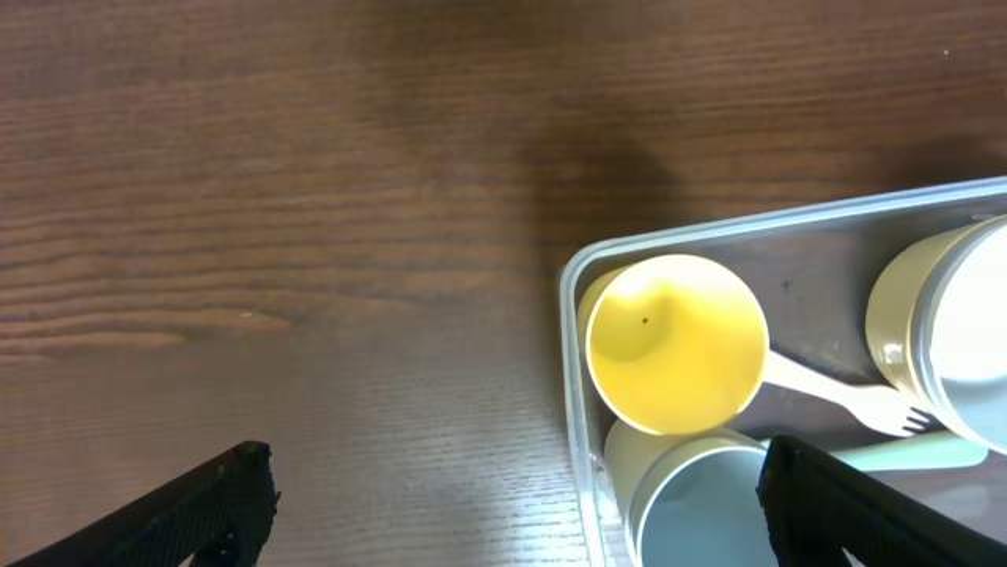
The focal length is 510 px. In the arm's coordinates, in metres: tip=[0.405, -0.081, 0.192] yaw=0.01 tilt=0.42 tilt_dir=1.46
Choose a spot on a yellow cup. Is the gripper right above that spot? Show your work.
Yellow cup: pixel (672, 329)
Spot straight below the gripper: (485, 329)
Offset right in the picture ≈ 0.099 m
Offset up in the picture ≈ 0.004 m
Picture right, in the arm's axes = (cos(yaw), sin(yaw)) = (cos(0.01), sin(0.01)) = (1.000, 0.010)
Picture up, in the arm's axes = (-sin(yaw), cos(yaw)) = (-0.010, 1.000)
Move = offset right · picture right + offset up · picture up = 0.099 · (1.000, 0.010) + 0.004 · (-0.010, 1.000) = (0.099, 0.005) m
Goal = tip + move = (0.405, -0.081) + (0.099, 0.005) = (0.504, -0.076) m
Distance to move = √(0.099² + 0.005²) = 0.099 m
Lined up (within 0.02 m)? 0.099 ≥ 0.02, so no
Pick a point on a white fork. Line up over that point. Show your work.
White fork: pixel (878, 403)
Spot straight below the gripper: (485, 329)
Offset right in the picture ≈ 0.237 m
Offset up in the picture ≈ -0.042 m
Picture right, in the arm's axes = (cos(yaw), sin(yaw)) = (cos(0.01), sin(0.01)) = (1.000, 0.010)
Picture up, in the arm's axes = (-sin(yaw), cos(yaw)) = (-0.010, 1.000)
Move = offset right · picture right + offset up · picture up = 0.237 · (1.000, 0.010) + (-0.042) · (-0.010, 1.000) = (0.237, -0.040) m
Goal = tip + move = (0.405, -0.081) + (0.237, -0.040) = (0.642, -0.121) m
Distance to move = √(0.237² + (-0.040)²) = 0.240 m
Lined up to begin with (within 0.02 m)? 0.240 ≥ 0.02, so no
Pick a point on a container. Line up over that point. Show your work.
Container: pixel (809, 252)
Spot straight below the gripper: (485, 329)
Offset right in the picture ≈ 0.191 m
Offset up in the picture ≈ 0.047 m
Picture right, in the arm's axes = (cos(yaw), sin(yaw)) = (cos(0.01), sin(0.01)) = (1.000, 0.010)
Picture up, in the arm's axes = (-sin(yaw), cos(yaw)) = (-0.010, 1.000)
Move = offset right · picture right + offset up · picture up = 0.191 · (1.000, 0.010) + 0.047 · (-0.010, 1.000) = (0.191, 0.049) m
Goal = tip + move = (0.405, -0.081) + (0.191, 0.049) = (0.596, -0.032) m
Distance to move = √(0.191² + 0.049²) = 0.197 m
Lined up to begin with (within 0.02 m)? 0.197 ≥ 0.02, so no
